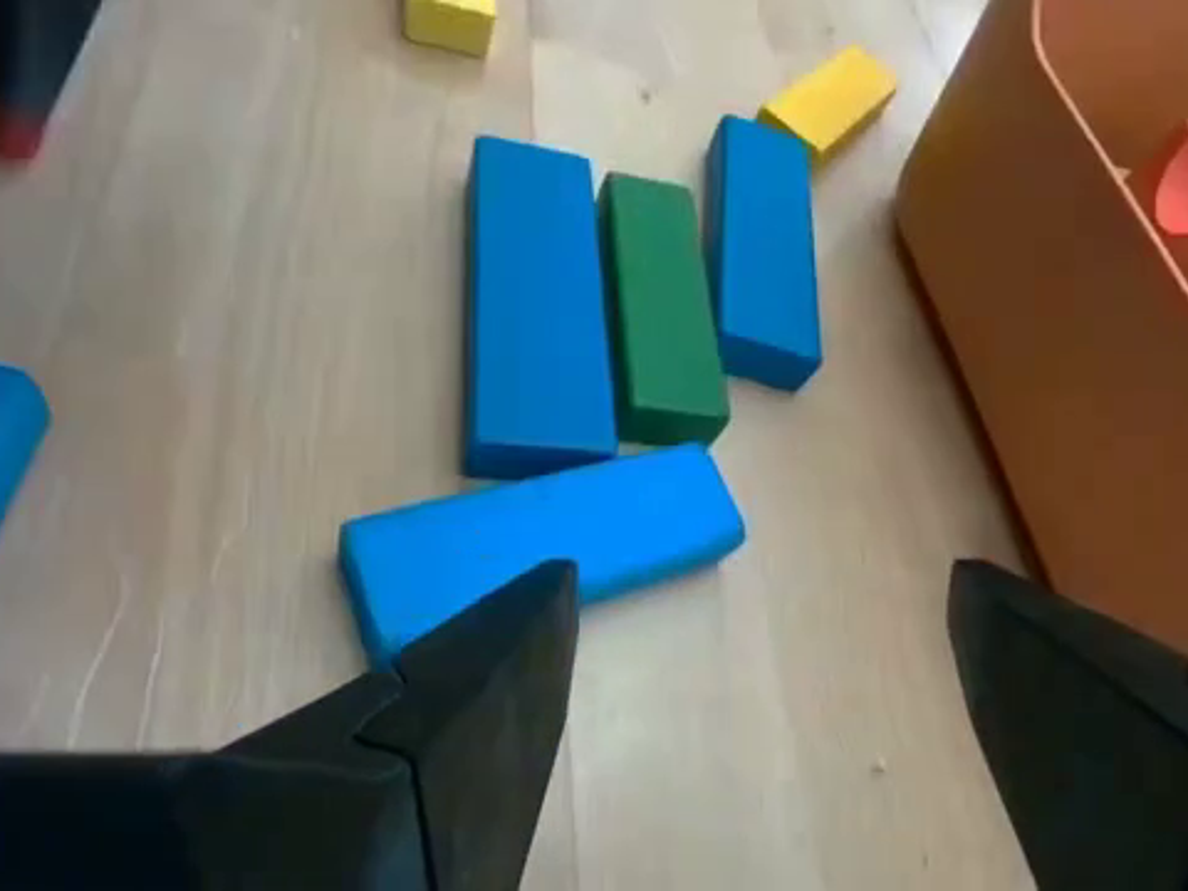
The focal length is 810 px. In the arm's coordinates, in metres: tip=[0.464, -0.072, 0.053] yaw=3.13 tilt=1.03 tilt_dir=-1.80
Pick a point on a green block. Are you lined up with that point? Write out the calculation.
Green block: at (669, 379)
Spot straight below the gripper: (638, 714)
Offset right in the picture ≈ -0.001 m
Offset up in the picture ≈ 0.070 m
Picture right, in the arm's axes = (cos(yaw), sin(yaw)) = (cos(3.13), sin(3.13)) = (-1.000, 0.012)
Picture up, in the arm's axes = (-sin(yaw), cos(yaw)) = (-0.012, -1.000)
Move = offset right × picture right + offset up × picture up = -0.001 × (-1.000, 0.012) + 0.070 × (-0.012, -1.000) = (0.000, -0.070) m
Target = tip + move = (0.464, -0.072) + (0.000, -0.070) = (0.464, -0.142) m
Length of the move = √(0.000² + (-0.070)²) = 0.070 m
Lined up (within 0.02 m)? 0.070 ≥ 0.02, so no
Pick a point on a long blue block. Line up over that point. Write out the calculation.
Long blue block: at (637, 518)
Spot straight below the gripper: (638, 714)
Offset right in the picture ≈ -0.006 m
Offset up in the picture ≈ 0.033 m
Picture right, in the arm's axes = (cos(yaw), sin(yaw)) = (cos(3.13), sin(3.13)) = (-1.000, 0.012)
Picture up, in the arm's axes = (-sin(yaw), cos(yaw)) = (-0.012, -1.000)
Move = offset right × picture right + offset up × picture up = -0.006 × (-1.000, 0.012) + 0.033 × (-0.012, -1.000) = (0.006, -0.033) m
Target = tip + move = (0.464, -0.072) + (0.006, -0.033) = (0.470, -0.105) m
Length of the move = √(0.006² + (-0.033)²) = 0.034 m
Lined up before moving (within 0.02 m)? 0.034 ≥ 0.02, so no
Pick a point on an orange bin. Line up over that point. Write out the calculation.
Orange bin: at (1186, 535)
Spot straight below the gripper: (638, 714)
Offset right in the picture ≈ 0.103 m
Offset up in the picture ≈ 0.033 m
Picture right, in the arm's axes = (cos(yaw), sin(yaw)) = (cos(3.13), sin(3.13)) = (-1.000, 0.012)
Picture up, in the arm's axes = (-sin(yaw), cos(yaw)) = (-0.012, -1.000)
Move = offset right × picture right + offset up × picture up = 0.103 × (-1.000, 0.012) + 0.033 × (-0.012, -1.000) = (-0.103, -0.032) m
Target = tip + move = (0.464, -0.072) + (-0.103, -0.032) = (0.361, -0.104) m
Length of the move = √((-0.103)² + (-0.032)²) = 0.108 m
Lined up before moving (within 0.02 m)? 0.108 ≥ 0.02, so no
